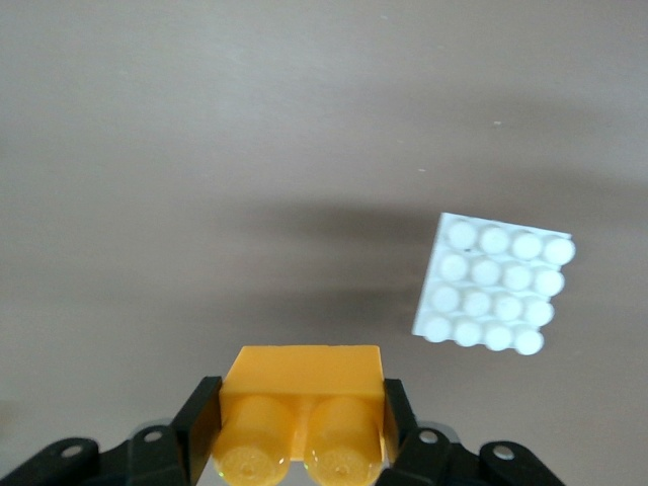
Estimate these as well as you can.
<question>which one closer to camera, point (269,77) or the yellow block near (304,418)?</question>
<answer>the yellow block near (304,418)</answer>
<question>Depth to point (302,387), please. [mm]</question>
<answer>141 mm</answer>
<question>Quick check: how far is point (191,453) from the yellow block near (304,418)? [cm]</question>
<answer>3.8 cm</answer>
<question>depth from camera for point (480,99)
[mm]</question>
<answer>342 mm</answer>
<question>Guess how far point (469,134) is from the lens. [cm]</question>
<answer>35.0 cm</answer>
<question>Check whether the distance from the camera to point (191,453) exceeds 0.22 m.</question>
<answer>nope</answer>
